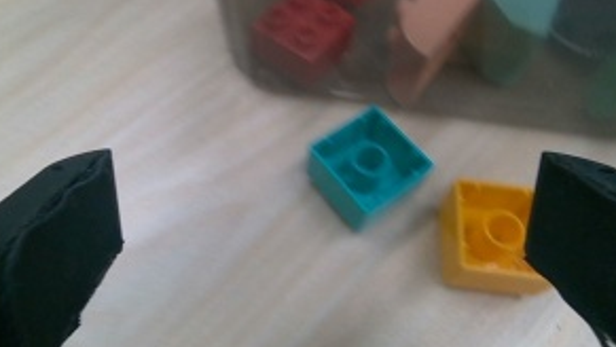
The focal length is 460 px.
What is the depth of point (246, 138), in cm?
19.2
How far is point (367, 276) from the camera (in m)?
0.162
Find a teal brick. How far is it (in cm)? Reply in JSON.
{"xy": [369, 166], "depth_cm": 16.9}
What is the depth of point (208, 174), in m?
0.183
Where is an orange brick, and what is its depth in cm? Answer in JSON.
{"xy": [492, 235], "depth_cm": 15.5}
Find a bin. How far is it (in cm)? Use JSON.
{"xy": [240, 22], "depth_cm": 17.0}
